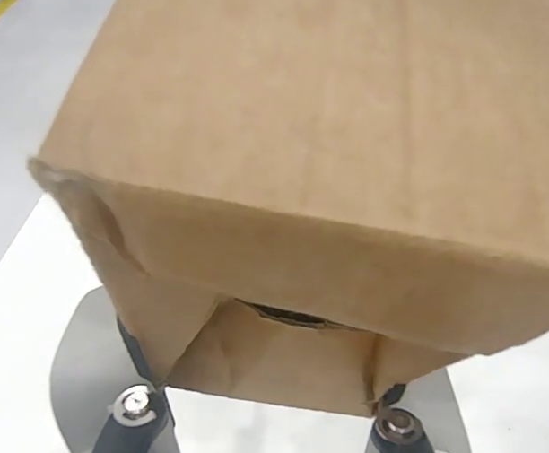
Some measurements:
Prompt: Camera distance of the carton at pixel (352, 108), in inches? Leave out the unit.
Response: 2.5

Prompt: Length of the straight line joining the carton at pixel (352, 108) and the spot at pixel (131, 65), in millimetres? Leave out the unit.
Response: 31

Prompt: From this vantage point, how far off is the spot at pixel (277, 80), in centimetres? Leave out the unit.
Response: 6.6

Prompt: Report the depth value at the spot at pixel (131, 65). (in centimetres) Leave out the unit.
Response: 6.5

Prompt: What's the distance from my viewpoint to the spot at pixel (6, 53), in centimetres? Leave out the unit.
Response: 183.9

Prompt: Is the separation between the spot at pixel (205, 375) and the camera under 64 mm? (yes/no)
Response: No.

